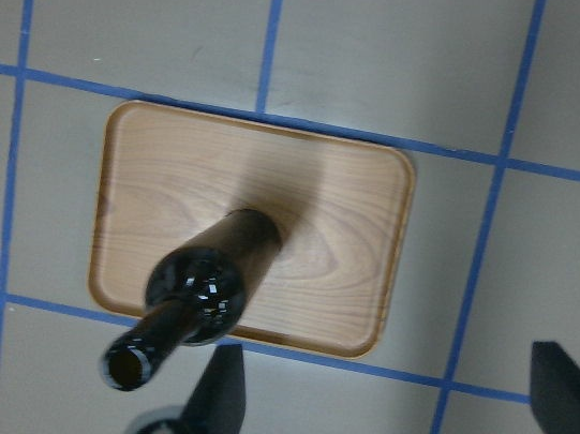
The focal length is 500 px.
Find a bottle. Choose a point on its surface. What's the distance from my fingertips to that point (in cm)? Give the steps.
Where the fingertips would meet: pixel (384, 356), depth ≈ 16.0 cm
Bottle: pixel (201, 288), depth ≈ 33.2 cm
Ahead = object depth − fingertip depth = 33.2 − 16.0 = 17.2 cm
Right of the fingertips ≈ -11.0 cm
Down from the fingertips ≈ 1.7 cm
Total distance = √(ahead² + right² + down²) = √(17.2² + (-11.0)² + 1.7²) = 20.5 cm
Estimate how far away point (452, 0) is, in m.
0.467
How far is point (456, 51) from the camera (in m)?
0.473
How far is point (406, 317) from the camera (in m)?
0.514
